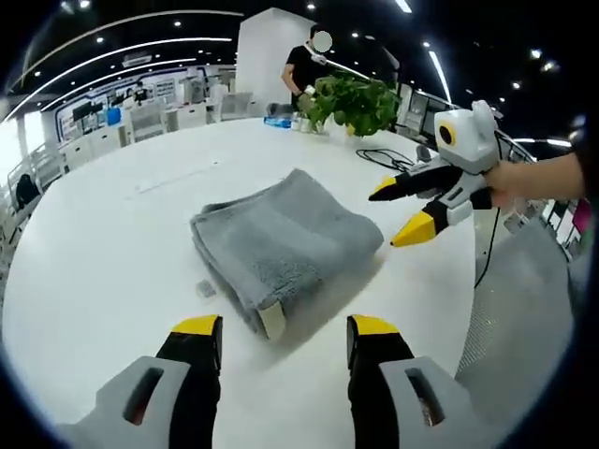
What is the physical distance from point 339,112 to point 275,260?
64.4cm

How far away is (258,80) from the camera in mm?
2587

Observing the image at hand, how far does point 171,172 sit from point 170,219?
202 millimetres

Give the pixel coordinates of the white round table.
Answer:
(103, 253)

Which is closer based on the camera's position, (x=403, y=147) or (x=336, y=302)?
(x=336, y=302)

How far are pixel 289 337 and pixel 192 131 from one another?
913mm

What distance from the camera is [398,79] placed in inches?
54.86

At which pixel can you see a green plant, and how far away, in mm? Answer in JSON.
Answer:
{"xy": [353, 100], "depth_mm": 579}

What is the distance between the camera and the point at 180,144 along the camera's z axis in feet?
1.916

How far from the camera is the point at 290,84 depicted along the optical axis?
1.397m

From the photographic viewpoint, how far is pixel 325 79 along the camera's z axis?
63.5cm

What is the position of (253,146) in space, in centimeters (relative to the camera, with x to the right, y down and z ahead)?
(-12.5, -25.4, 58.0)

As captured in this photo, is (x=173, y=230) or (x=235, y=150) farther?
(x=235, y=150)

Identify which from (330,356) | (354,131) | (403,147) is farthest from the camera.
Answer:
(403,147)

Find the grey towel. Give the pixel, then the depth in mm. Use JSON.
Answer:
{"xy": [285, 245], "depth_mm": 192}

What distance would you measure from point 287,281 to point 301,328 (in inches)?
2.16

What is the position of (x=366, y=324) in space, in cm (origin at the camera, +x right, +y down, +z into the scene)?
(3.9, 5.1, 9.1)

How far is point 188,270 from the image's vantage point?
0.673 ft

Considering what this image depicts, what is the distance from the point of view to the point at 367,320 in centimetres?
9.5

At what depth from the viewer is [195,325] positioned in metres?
0.083
